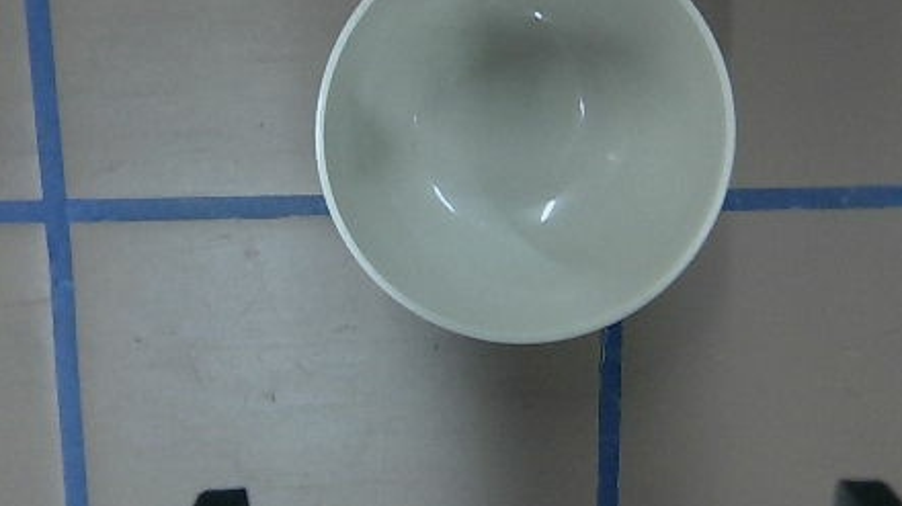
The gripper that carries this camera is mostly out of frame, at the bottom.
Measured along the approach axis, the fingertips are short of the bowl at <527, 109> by 259 mm.
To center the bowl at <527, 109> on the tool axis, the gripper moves 14 mm right and 52 mm up.
